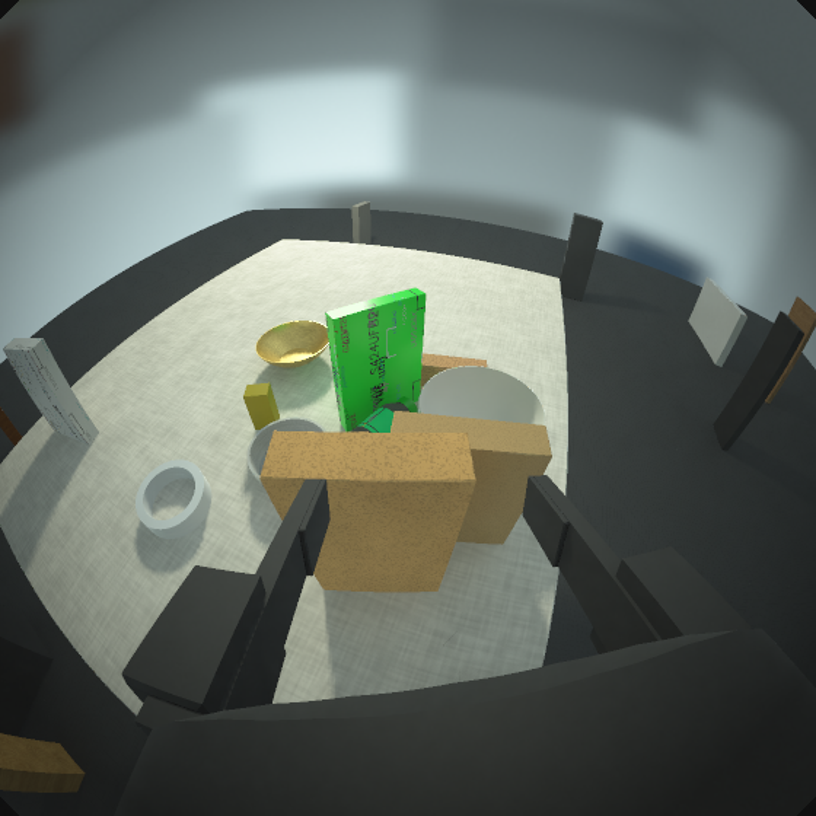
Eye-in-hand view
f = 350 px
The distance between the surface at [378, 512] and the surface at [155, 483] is 34.3cm.
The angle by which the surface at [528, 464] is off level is 90 degrees.
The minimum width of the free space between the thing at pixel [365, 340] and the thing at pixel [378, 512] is 17.3cm.
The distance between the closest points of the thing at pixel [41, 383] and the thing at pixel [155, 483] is 19.7cm.
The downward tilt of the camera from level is 44 degrees.
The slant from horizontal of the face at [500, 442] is 0 degrees.
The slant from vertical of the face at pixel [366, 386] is 0 degrees.
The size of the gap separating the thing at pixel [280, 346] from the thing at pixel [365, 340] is 11.2cm.
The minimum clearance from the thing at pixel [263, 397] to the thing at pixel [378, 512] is 20.0cm.
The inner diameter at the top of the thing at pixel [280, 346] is 12.3cm.
